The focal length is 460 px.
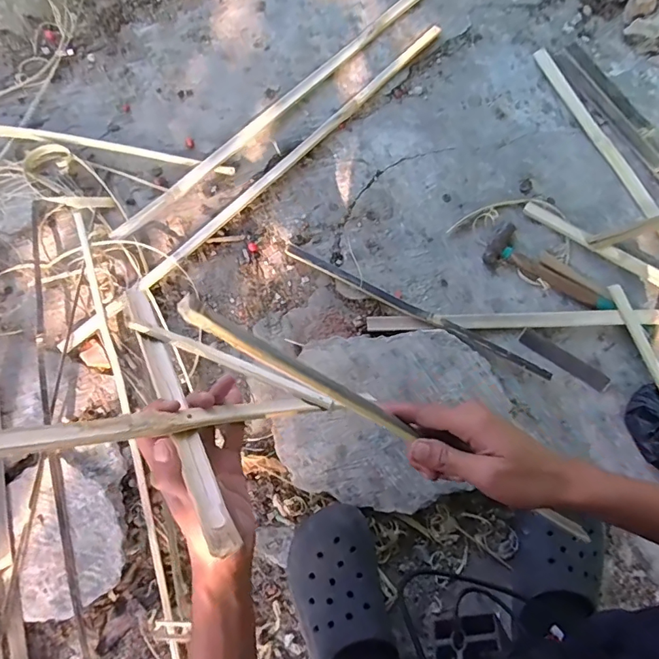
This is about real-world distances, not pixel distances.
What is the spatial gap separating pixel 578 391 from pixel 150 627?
694 millimetres

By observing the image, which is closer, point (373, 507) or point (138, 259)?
point (373, 507)

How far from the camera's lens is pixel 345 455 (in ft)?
2.070

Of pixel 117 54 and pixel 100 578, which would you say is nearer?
pixel 100 578

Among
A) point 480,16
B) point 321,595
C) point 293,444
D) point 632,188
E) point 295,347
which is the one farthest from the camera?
point 480,16

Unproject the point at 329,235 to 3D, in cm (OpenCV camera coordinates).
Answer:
(-0.1, -16.2, 78.5)

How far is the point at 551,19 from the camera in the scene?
965 millimetres

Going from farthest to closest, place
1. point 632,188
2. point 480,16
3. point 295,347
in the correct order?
point 480,16 → point 632,188 → point 295,347

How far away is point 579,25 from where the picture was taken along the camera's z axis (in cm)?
95.8

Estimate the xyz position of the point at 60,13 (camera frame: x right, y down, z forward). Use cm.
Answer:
(-50.9, -59.8, 86.5)

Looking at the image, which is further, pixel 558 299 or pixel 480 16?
pixel 480 16

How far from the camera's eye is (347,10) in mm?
937

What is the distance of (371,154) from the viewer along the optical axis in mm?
838

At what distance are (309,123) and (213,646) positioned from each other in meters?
0.808

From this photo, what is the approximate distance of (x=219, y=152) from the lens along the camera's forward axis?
83.1cm

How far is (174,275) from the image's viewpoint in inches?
29.77

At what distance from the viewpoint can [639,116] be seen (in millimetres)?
883

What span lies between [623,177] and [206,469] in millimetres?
875

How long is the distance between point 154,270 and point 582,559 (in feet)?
2.480

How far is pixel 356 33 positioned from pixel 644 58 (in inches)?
23.36

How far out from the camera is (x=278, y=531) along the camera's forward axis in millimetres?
642

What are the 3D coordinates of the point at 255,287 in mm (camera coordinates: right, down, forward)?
(-123, -69, 761)

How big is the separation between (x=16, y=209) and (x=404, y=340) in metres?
0.693
